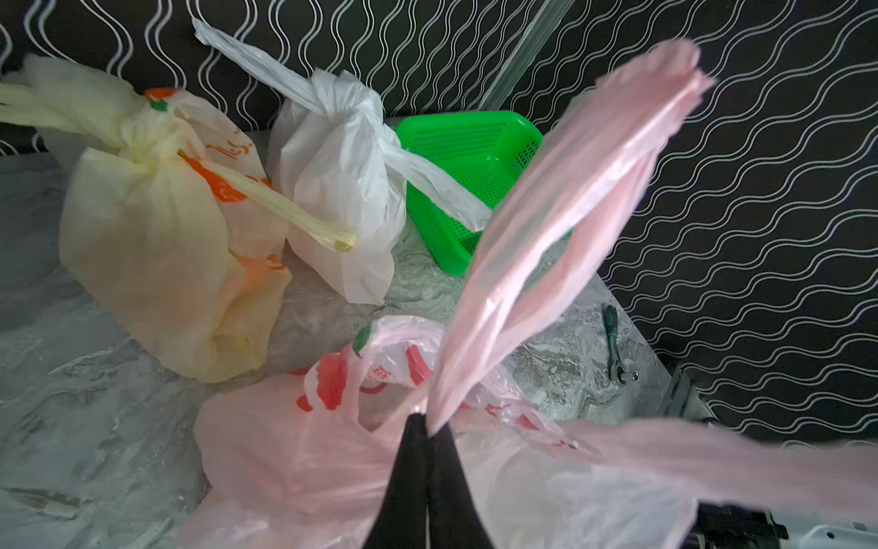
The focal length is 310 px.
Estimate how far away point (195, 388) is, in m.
0.299
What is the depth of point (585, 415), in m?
0.501
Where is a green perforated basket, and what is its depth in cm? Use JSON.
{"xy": [480, 145], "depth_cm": 64.8}
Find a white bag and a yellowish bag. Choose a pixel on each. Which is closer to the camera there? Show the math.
White bag: at (339, 166), depth ≈ 28.8 cm
Yellowish bag: at (175, 218), depth ≈ 21.5 cm
Depths: 21.5 < 28.8
Closer: yellowish bag
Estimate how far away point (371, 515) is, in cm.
19.4
